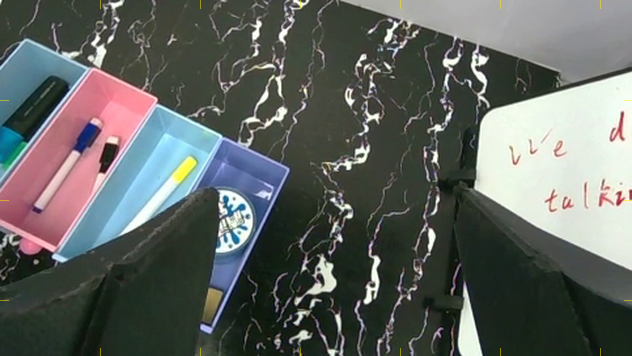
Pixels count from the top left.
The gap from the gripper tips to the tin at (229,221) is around 0.346 m.
